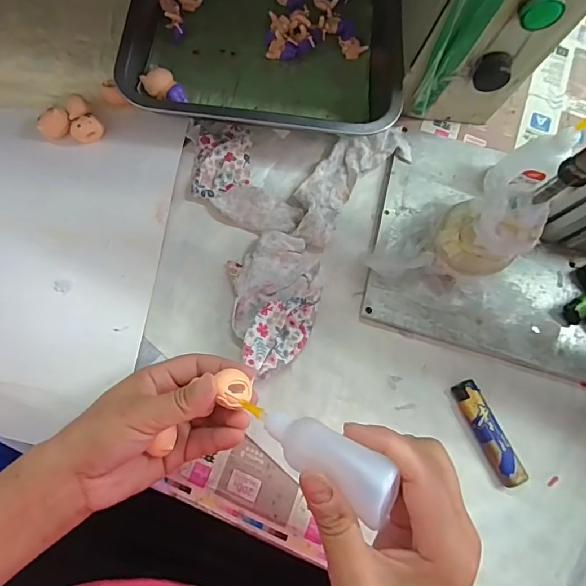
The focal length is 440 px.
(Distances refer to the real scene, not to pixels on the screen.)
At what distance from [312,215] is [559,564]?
321 mm

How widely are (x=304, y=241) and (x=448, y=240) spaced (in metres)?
0.12

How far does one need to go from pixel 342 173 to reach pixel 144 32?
23.8 centimetres

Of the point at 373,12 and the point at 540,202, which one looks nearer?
the point at 540,202

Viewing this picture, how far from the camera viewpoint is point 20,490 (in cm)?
27.8

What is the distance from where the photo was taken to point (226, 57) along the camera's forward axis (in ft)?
1.42

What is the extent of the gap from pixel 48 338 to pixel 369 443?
0.27m

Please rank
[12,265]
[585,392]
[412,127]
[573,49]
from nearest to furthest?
[12,265], [585,392], [412,127], [573,49]

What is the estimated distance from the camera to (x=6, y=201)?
37.1 centimetres

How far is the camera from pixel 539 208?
0.986 feet

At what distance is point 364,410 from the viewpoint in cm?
38.3

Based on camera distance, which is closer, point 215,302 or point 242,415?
point 242,415

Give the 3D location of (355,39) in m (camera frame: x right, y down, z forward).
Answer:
(0.064, -0.266, 0.447)

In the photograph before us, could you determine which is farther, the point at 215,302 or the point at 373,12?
the point at 373,12

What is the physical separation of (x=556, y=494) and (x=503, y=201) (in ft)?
0.79

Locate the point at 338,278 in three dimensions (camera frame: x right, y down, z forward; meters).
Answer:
(0.039, -0.015, 0.408)

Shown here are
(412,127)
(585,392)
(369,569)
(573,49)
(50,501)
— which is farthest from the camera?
(573,49)

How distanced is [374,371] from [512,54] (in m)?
0.29

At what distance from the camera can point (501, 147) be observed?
0.47 meters

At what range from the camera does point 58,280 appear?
36.3 centimetres

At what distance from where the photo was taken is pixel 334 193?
0.42 m

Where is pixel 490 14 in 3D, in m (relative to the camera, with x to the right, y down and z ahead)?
(0.150, -0.213, 0.337)

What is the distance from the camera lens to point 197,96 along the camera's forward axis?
40.9cm
